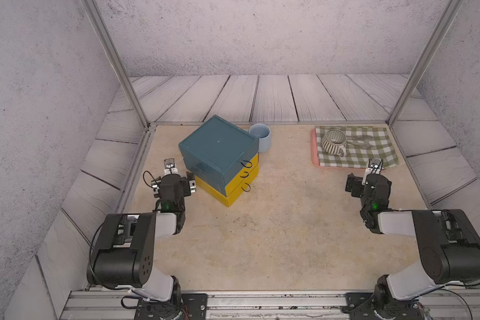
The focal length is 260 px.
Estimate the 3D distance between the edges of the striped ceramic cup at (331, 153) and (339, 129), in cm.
12.1
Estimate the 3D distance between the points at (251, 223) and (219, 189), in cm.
16.8
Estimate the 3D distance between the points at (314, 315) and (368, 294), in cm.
17.3
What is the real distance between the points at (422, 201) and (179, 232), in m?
0.88
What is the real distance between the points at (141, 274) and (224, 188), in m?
0.42
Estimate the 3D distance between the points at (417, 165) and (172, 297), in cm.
103.4
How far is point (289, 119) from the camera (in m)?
1.27
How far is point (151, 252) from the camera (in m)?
0.49
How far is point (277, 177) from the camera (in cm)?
103.8
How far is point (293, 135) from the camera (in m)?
1.19
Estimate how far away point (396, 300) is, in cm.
63.3
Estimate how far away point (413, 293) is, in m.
0.58
